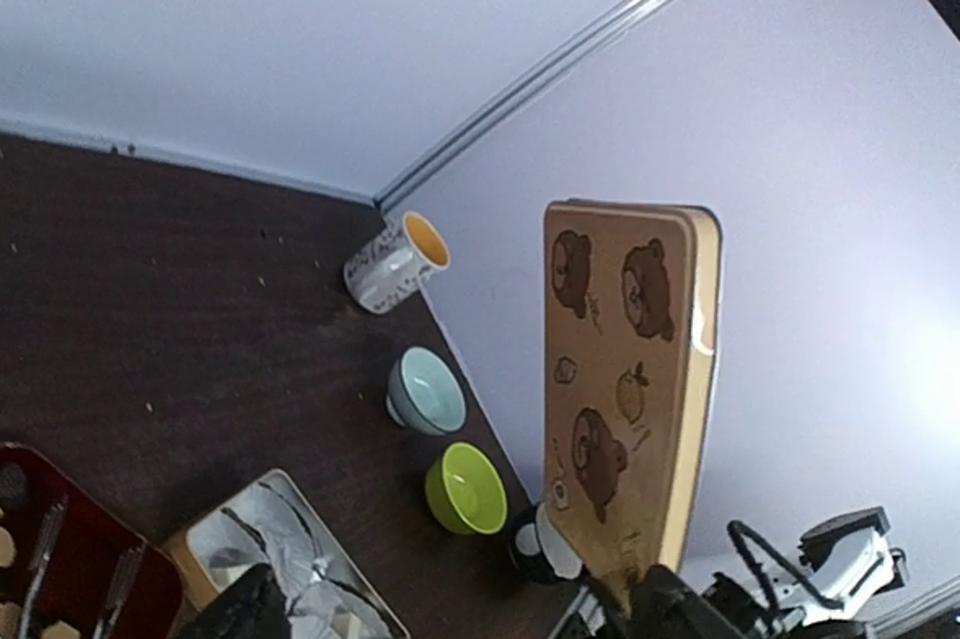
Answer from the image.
To grasp the chocolate near 10,488, the jaws have to slide left.
The straight-line distance between the gripper tips and the red tray near 93,537 is 0.34 m.
Along the tool axis, the chocolate near 10,488 sits beyond the tool tip by 0.12 m.
